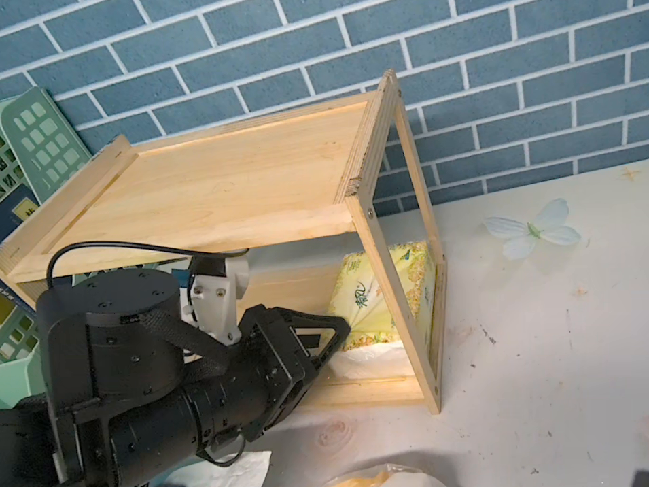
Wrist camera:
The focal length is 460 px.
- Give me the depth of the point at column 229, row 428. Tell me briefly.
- It's about 0.324 m away.
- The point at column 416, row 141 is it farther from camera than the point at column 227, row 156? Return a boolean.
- true
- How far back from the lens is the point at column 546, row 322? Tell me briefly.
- Roughly 0.432 m from the viewpoint.
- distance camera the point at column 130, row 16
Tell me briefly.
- It's 0.570 m away.
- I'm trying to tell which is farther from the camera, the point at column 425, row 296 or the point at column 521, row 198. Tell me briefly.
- That's the point at column 521, row 198.
